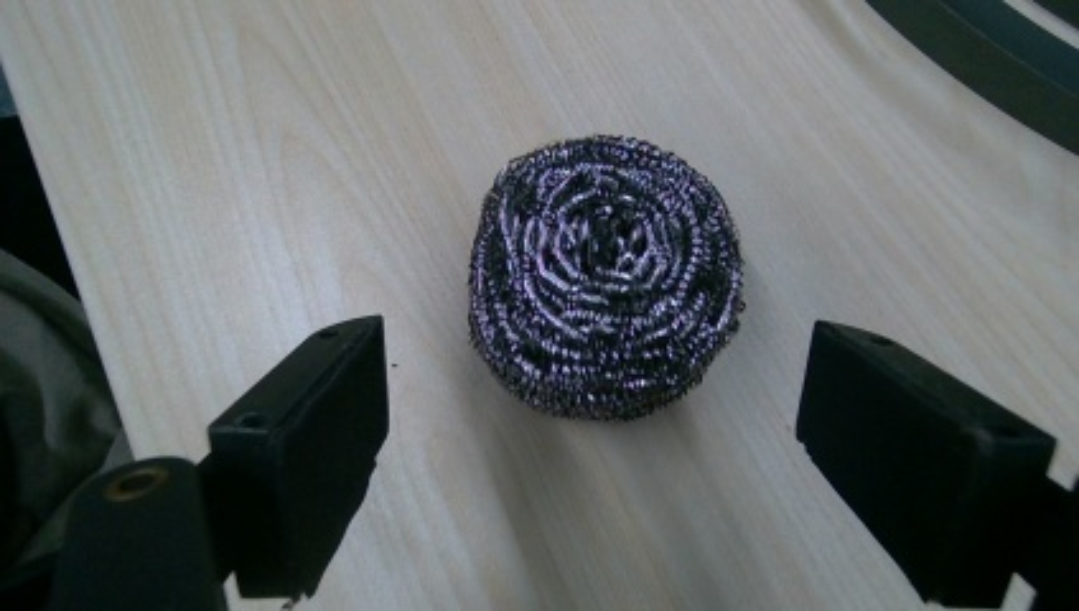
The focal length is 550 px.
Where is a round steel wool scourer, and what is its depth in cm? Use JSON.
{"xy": [604, 273], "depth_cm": 10.5}
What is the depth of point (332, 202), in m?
0.15
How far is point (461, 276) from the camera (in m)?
0.15
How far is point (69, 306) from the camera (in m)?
0.24
